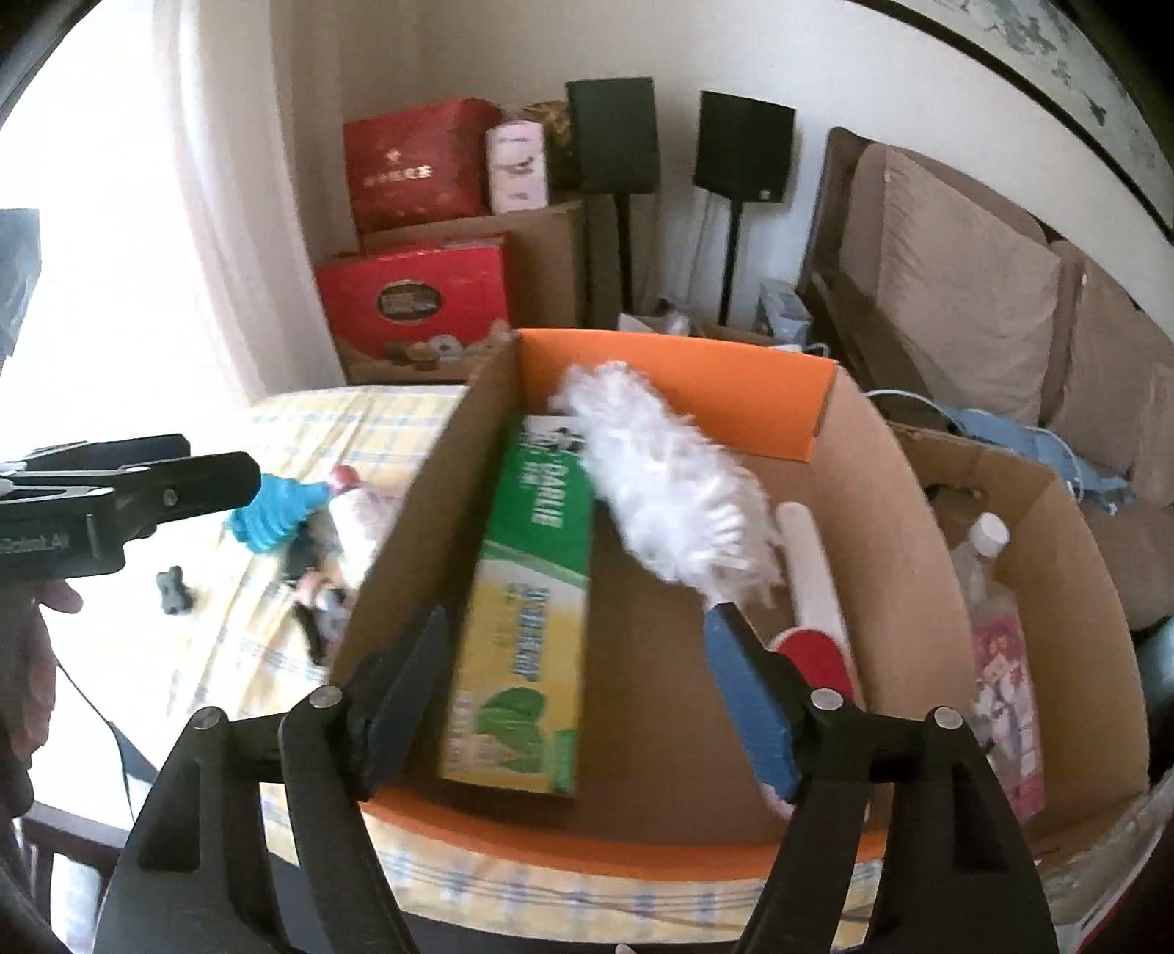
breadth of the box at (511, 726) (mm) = 56
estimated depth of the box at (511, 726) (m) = 0.169
